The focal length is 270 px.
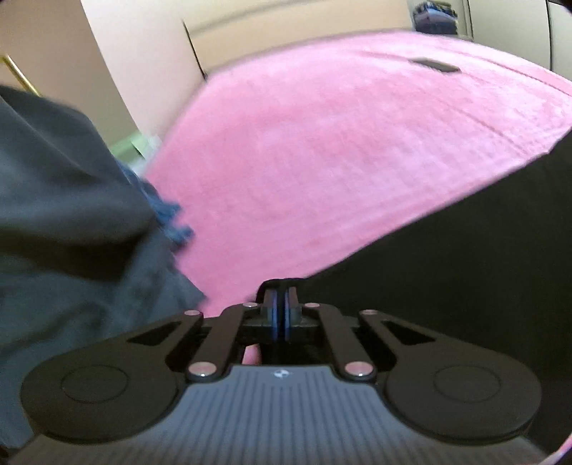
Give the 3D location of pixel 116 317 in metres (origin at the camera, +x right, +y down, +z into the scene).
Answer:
(-0.140, 0.065, 0.180)

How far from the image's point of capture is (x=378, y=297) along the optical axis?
0.160m

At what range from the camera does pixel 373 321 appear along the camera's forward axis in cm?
8.7

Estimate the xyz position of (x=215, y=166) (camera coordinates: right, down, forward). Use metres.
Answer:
(-0.095, -0.096, 0.342)

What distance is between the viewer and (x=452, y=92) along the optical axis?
34.2cm

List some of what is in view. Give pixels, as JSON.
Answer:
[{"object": "black garment", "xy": [464, 258]}]

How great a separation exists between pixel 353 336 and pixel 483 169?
0.760ft

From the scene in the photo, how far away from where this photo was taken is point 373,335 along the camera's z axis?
3.13 inches

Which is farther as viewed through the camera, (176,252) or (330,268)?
(176,252)

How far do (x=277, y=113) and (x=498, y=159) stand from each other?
33.7 cm

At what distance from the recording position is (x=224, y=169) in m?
0.330

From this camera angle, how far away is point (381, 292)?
0.528 ft

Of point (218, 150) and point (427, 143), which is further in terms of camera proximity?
point (218, 150)

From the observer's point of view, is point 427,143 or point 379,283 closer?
point 379,283

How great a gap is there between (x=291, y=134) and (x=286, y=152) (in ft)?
0.155

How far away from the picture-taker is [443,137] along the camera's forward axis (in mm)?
256

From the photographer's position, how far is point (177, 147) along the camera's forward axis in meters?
0.444

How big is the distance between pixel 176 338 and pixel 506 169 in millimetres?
297
